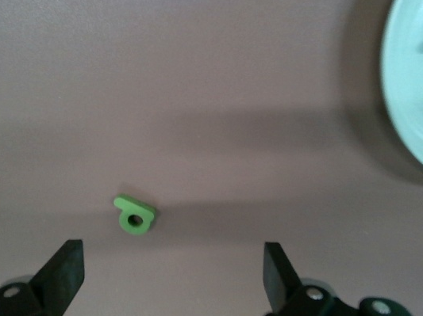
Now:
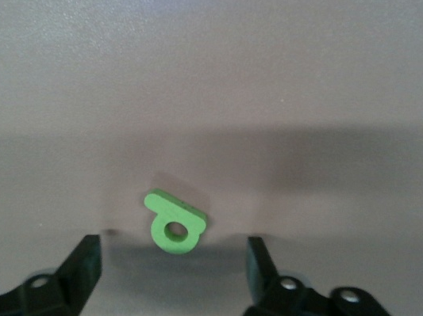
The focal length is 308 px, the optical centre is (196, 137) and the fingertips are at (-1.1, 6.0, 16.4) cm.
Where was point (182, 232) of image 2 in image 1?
[139, 220]
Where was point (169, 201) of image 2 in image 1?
[130, 202]
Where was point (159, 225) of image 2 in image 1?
[124, 217]
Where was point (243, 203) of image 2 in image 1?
[179, 196]
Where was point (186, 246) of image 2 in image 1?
[142, 230]
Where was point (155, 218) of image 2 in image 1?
[121, 213]
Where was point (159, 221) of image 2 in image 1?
[124, 215]
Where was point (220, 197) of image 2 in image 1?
[163, 197]
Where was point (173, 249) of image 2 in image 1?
[134, 232]
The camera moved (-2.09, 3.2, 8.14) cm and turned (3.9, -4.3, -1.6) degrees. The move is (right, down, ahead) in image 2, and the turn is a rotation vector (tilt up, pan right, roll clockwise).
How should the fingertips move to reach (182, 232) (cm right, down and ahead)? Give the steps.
In image 1: (139, 220)
Lens distortion: small
Without the rotation = (139, 220) rotated by (-3.9, 4.3, 1.6) degrees = (159, 241)
Shift in x = 159 - 182 = -23 px
Pixels from centre = 159 - 196 = -37 px
Depth = (focal length × move right - pixels from centre × move ahead) / shift = (308 × (-2.09) - (-37) × 8.14) / (-23) = (-643.72 - (-301.18)) / (-23) = -342.54 / (-23) = 14.9 cm
Right of the camera = (x - centre x) × depth / focal length = (182 - 196) × 14.9 / 308 = -0.7 cm
Down from the camera = (y - centre y) × depth / focal length = (232 - 137) × 14.9 / 308 = 4.6 cm
Offset = (right, down, depth) - fingertips = (-0.7, 4.6, 14.9) - (-1.1, 6.0, 16.4) = (0.4, -1.4, -1.5) cm
Between the fingers? maybe
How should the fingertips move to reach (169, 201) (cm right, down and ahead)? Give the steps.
In image 1: (130, 202)
Lens distortion: small
Without the rotation = (130, 202) rotated by (-3.9, 4.3, 1.6) degrees = (151, 222)
Shift in y = 222 - 201 = 21 px
Pixels from centre = 222 - 137 = 85 px
Depth = (focal length × move down - pixels from centre × move ahead) / shift = (308 × 3.2 - 85 × 8.14) / 21 = (985.6 - 691.9) / 21 = 293.7 / 21 = 14.0 cm
Right of the camera = (x - centre x) × depth / focal length = (169 - 196) × 14.0 / 308 = -1.2 cm
Down from the camera = (y - centre y) × depth / focal length = (201 - 137) × 14.0 / 308 = 2.9 cm
Offset = (right, down, depth) - fingertips = (-1.2, 2.9, 14.0) - (-1.1, 6.0, 16.4) = (-0.1, -3.1, -2.4) cm
Between the fingers? no
